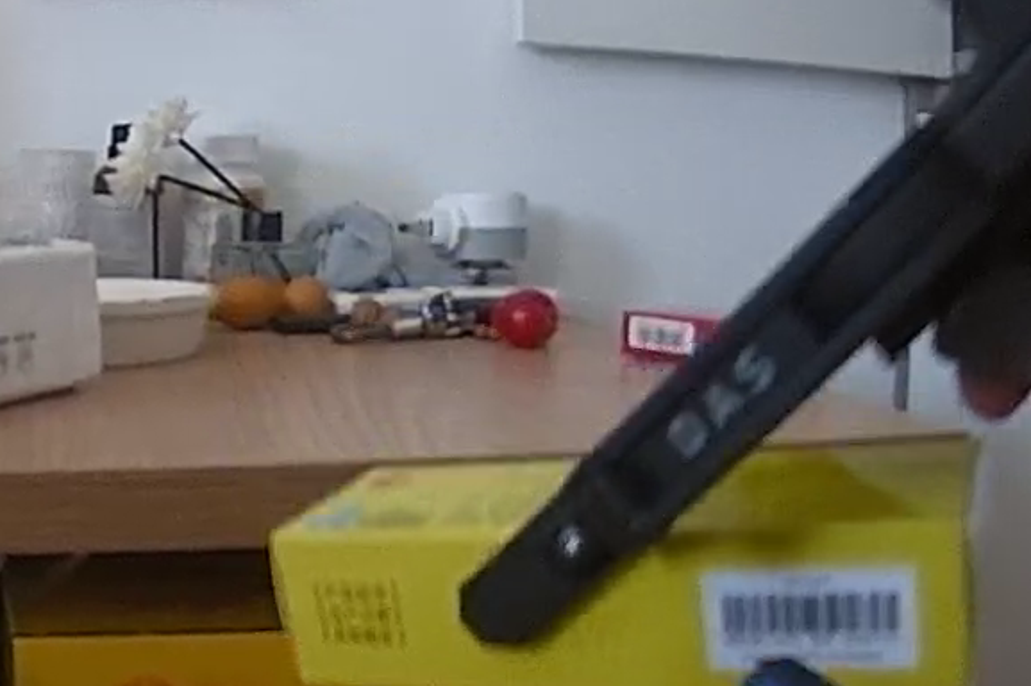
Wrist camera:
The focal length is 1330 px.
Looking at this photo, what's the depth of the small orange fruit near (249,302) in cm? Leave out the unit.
70.6
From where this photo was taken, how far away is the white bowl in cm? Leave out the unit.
57.4
